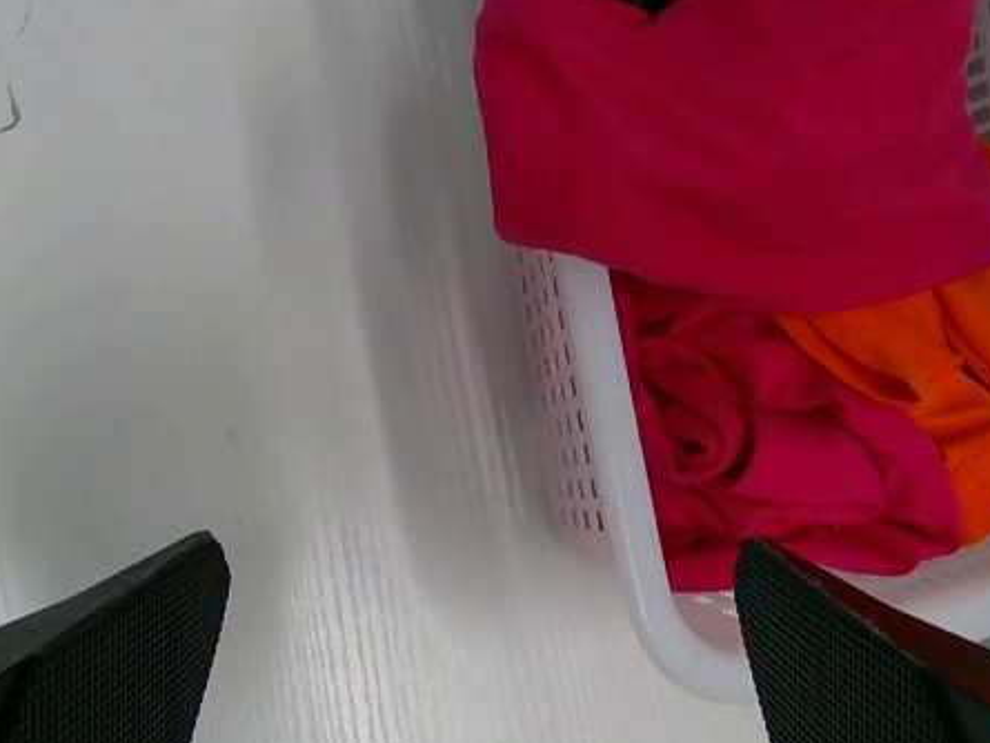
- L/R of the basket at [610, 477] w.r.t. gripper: Right.
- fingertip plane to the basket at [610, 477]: 0.056 meters.
